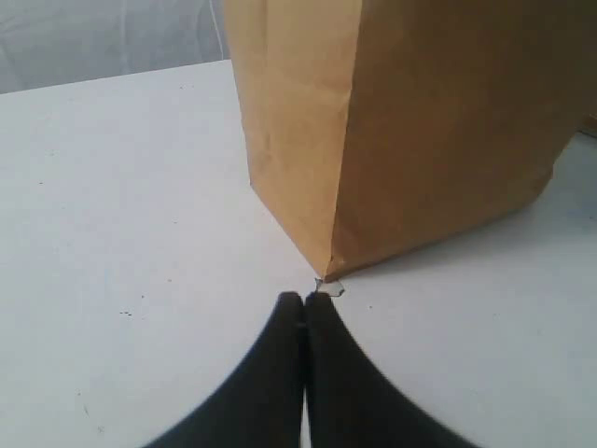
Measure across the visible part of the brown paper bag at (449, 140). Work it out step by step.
Physical span ≈ 23.4 cm
Endpoints: (246, 140), (567, 140)
Span in the image = 567 − 246 = 321 px
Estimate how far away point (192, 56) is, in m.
0.756
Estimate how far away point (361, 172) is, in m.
0.256
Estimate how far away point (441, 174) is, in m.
0.289
